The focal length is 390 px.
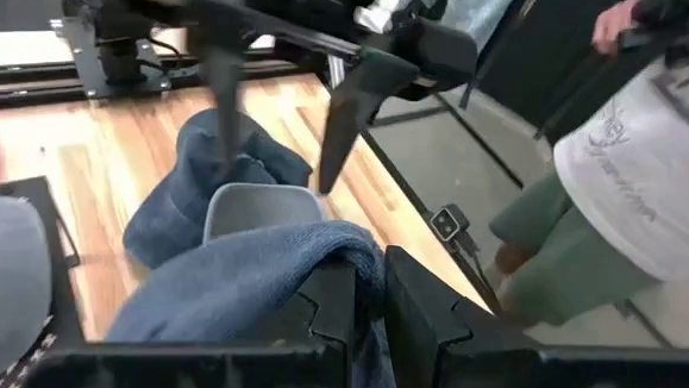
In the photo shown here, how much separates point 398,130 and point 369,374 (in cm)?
220.0

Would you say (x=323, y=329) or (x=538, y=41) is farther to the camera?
(x=538, y=41)

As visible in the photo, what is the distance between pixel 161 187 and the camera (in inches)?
19.84

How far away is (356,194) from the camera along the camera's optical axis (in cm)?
64.2

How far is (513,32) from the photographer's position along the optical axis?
2390 mm

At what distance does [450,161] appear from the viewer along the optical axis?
7.237 ft

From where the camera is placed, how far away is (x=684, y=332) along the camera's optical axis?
193.5 cm

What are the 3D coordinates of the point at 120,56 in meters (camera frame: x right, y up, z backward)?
(-0.343, 0.210, -0.582)

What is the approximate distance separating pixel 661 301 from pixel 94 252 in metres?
2.552

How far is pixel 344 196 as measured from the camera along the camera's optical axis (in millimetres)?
633

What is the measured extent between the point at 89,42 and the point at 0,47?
0.126 metres

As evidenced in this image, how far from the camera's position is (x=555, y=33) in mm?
2256

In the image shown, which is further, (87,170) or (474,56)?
(87,170)

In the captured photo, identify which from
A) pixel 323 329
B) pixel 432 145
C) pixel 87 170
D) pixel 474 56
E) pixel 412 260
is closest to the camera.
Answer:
pixel 323 329

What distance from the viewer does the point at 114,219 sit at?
1.605 ft

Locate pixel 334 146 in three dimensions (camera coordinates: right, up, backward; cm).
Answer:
(-0.5, 2.5, -21.1)

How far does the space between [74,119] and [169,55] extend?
20.0cm
